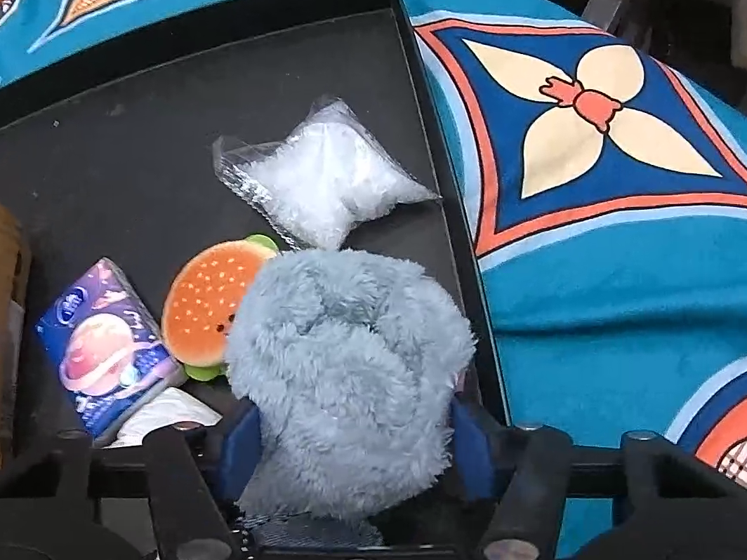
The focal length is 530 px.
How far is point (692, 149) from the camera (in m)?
0.225
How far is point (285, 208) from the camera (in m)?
0.212
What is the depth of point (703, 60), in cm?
48.4
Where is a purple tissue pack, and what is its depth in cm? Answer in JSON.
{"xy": [106, 345], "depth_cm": 19.8}
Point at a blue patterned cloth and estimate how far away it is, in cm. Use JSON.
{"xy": [625, 128], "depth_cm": 23.5}
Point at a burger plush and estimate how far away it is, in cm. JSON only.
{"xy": [203, 307], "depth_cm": 19.3}
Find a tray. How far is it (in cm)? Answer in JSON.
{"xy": [176, 22], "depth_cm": 28.0}
